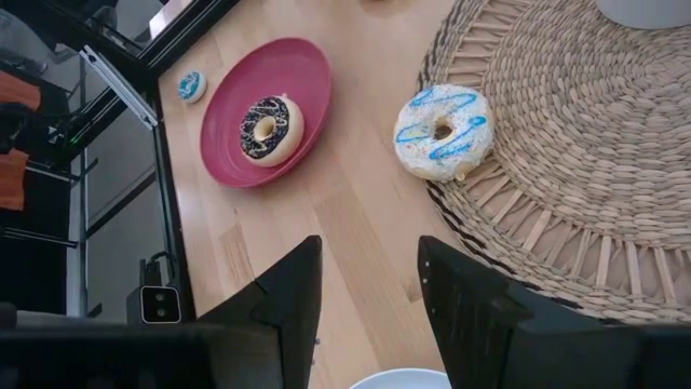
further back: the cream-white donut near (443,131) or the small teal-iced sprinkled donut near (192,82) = the small teal-iced sprinkled donut
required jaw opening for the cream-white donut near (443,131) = 7.9 cm
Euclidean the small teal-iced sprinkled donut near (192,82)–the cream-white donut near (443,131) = 41.6 cm
